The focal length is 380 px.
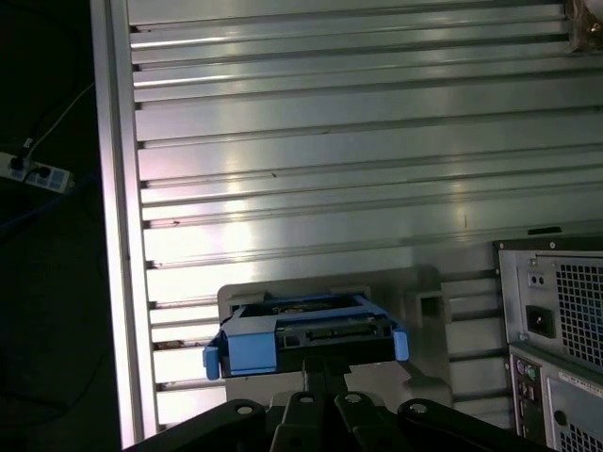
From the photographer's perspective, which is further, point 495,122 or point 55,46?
point 55,46

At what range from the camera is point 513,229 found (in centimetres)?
37.5

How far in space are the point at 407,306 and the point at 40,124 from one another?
1.323m

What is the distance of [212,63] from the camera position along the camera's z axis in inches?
14.81

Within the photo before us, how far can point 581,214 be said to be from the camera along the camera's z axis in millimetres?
378

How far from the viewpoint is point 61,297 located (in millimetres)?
1167

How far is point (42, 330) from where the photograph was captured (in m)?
1.162

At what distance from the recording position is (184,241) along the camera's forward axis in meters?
0.368

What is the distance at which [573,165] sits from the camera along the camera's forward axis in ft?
1.247

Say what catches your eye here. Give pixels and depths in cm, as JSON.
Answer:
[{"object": "disk", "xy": [306, 325], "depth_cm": 22.9}, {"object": "computer case", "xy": [557, 319], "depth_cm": 30.8}]

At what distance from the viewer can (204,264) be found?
0.368 metres

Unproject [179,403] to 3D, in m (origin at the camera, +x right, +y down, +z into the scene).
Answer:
(-0.117, 0.168, 0.361)

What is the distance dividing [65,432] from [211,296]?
117.2 cm

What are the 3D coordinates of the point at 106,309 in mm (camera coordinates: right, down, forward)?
(-610, 246, 1172)

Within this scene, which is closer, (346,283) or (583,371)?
(583,371)

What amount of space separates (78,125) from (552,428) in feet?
4.508

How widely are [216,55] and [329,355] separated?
0.315m
